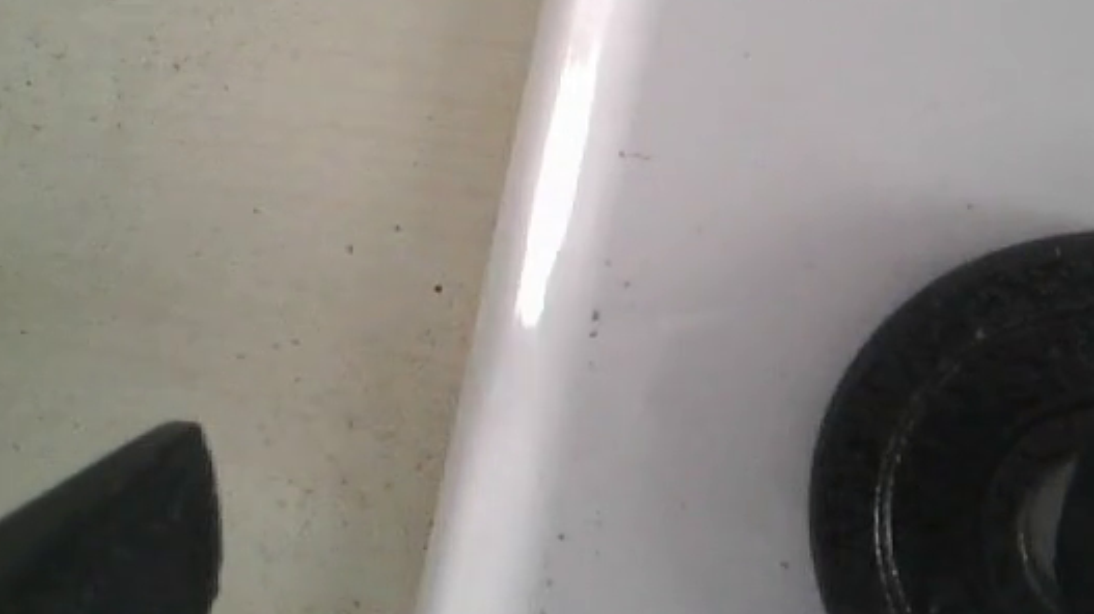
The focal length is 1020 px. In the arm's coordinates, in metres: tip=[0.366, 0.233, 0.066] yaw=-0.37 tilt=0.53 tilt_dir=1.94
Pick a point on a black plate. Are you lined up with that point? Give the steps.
Black plate: at (964, 455)
Spot straight below the gripper: (771, 415)
Offset right in the image ≈ 0.032 m
Offset up in the image ≈ -0.002 m
Image right, in the arm's axes = (cos(yaw), sin(yaw)) = (cos(-0.37), sin(-0.37)) = (0.932, -0.362)
Image up, in the arm's axes = (-sin(yaw), cos(yaw)) = (0.362, 0.932)
Move = offset right · image right + offset up · image up = 0.032 · (0.932, -0.362) + (-0.002) · (0.362, 0.932) = (0.029, -0.013) m
Target = tip + move = (0.366, 0.233) + (0.029, -0.013) = (0.395, 0.220) m
Length of the move = √(0.029² + (-0.013)²) = 0.032 m
Lined up (within 0.02 m)? 0.032 ≥ 0.02, so no
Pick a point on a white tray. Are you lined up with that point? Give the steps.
White tray: at (673, 185)
Spot straight below the gripper: (771, 415)
Offset right in the image ≈ -0.020 m
Offset up in the image ≈ 0.041 m
Image right, in the arm's axes = (cos(yaw), sin(yaw)) = (cos(-0.37), sin(-0.37)) = (0.932, -0.362)
Image up, in the arm's axes = (-sin(yaw), cos(yaw)) = (0.362, 0.932)
Move = offset right · image right + offset up · image up = -0.020 · (0.932, -0.362) + 0.041 · (0.362, 0.932) = (-0.004, 0.045) m
Target = tip + move = (0.366, 0.233) + (-0.004, 0.045) = (0.362, 0.278) m
Length of the move = √((-0.004)² + 0.045²) = 0.045 m
Lined up (within 0.02 m)? 0.045 ≥ 0.02, so no
